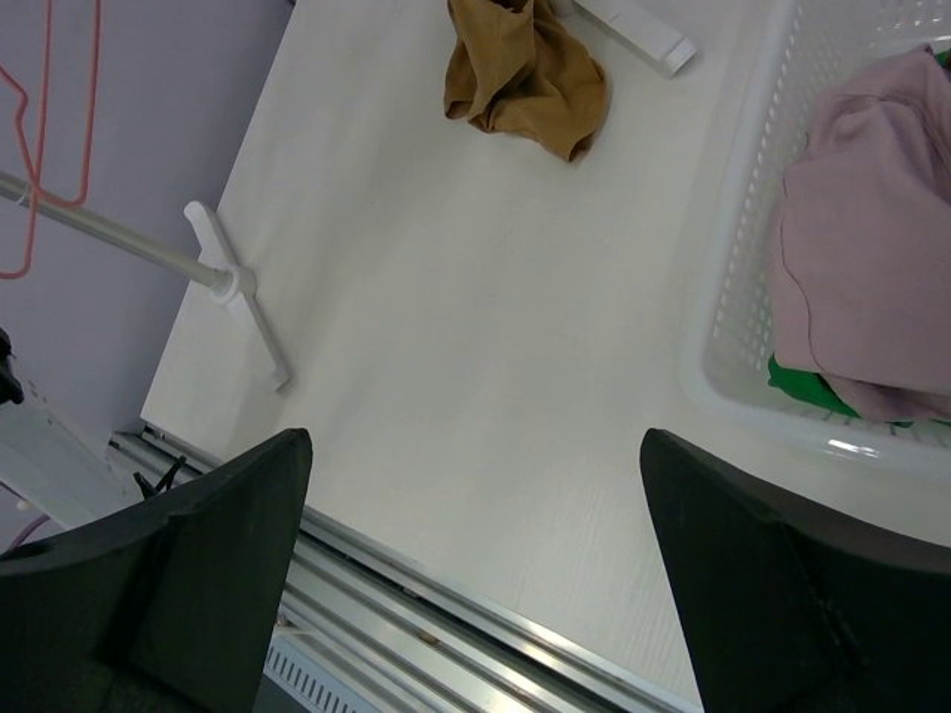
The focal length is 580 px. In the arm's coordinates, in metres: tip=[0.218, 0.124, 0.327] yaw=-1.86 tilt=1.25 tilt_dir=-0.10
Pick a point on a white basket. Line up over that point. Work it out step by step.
White basket: pixel (818, 40)
Spot straight below the gripper: (710, 514)
Error right in the image ≈ 0.121 m
Error up in the image ≈ 0.297 m
Image right, in the arm's axes = (cos(yaw), sin(yaw)) = (cos(-1.86), sin(-1.86)) = (-0.285, -0.958)
Image up, in the arm's axes = (-sin(yaw), cos(yaw)) = (0.958, -0.285)
Move = error right · image right + error up · image up = 0.121 · (-0.285, -0.958) + 0.297 · (0.958, -0.285) = (0.250, -0.201) m
Goal = tip + move = (0.218, 0.124) + (0.250, -0.201) = (0.468, -0.077) m
Length of the move = √(0.250² + (-0.201)²) = 0.321 m
Lined up to begin with (within 0.02 m)? 0.321 ≥ 0.02, so no
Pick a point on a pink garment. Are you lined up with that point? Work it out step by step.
Pink garment: pixel (859, 233)
Spot straight below the gripper: (710, 514)
Error right in the image ≈ 0.111 m
Error up in the image ≈ 0.122 m
Image right, in the arm's axes = (cos(yaw), sin(yaw)) = (cos(-1.86), sin(-1.86)) = (-0.285, -0.958)
Image up, in the arm's axes = (-sin(yaw), cos(yaw)) = (0.958, -0.285)
Move = error right · image right + error up · image up = 0.111 · (-0.285, -0.958) + 0.122 · (0.958, -0.285) = (0.085, -0.141) m
Goal = tip + move = (0.218, 0.124) + (0.085, -0.141) = (0.303, -0.017) m
Length of the move = √(0.085² + (-0.141)²) = 0.165 m
Lined up (within 0.02 m)? 0.165 ≥ 0.02, so no
